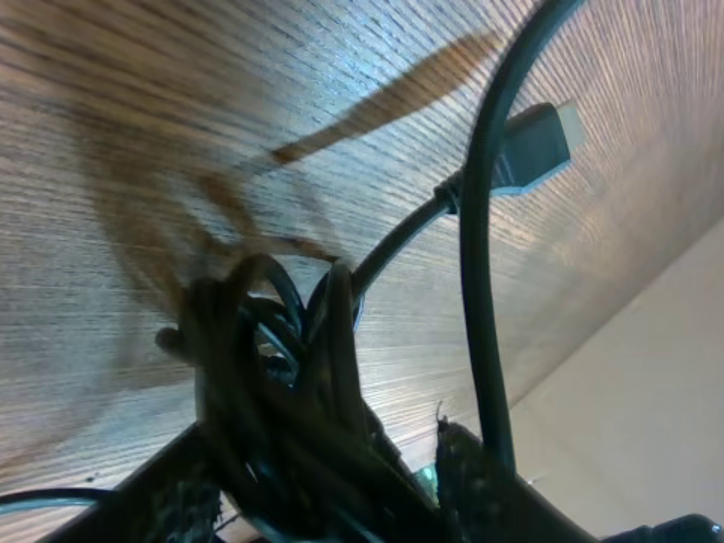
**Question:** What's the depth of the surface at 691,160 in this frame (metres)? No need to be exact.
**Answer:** 0.38 meters

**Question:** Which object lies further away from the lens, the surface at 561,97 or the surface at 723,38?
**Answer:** the surface at 723,38

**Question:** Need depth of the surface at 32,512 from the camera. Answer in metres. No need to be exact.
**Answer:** 0.17 meters

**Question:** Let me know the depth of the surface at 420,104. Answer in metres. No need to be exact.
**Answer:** 0.15 meters

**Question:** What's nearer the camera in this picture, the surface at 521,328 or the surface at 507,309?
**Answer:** the surface at 507,309

